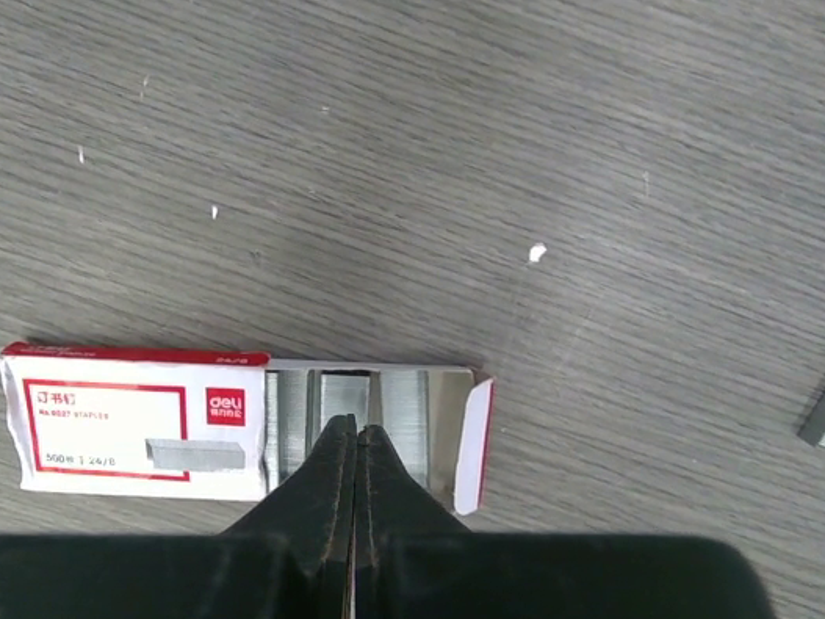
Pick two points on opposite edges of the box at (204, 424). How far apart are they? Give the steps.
Physical size ≈ 12.4 cm
Endpoints: (8, 414), (485, 439)
Size in the image = √((485 − 8)² + (439 − 414)²) = 478 px
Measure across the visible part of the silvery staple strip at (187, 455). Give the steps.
Physical size ≈ 2.6 cm
Endpoints: (147, 454), (244, 457)
Size in the image = √((244 − 147)² + (457 − 454)²) = 97 px
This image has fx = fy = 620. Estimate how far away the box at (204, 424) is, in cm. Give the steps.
Depth = focal length × physical size ÷ size in the image = 620 × 12.4 ÷ 478 = 16.1 cm
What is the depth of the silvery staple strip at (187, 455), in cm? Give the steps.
Depth = focal length × physical size ÷ size in the image = 620 × 2.6 ÷ 97 = 16.6 cm
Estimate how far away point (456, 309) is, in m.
0.157
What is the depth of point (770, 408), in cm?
16.2
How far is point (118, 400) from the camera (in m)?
0.156
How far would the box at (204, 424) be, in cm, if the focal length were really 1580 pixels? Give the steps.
Depth = focal length × physical size ÷ size in the image = 1580 × 12.4 ÷ 478 = 41.0 cm
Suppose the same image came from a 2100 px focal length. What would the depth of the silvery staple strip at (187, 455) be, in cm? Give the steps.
Depth = focal length × physical size ÷ size in the image = 2100 × 2.6 ÷ 97 = 56.3 cm
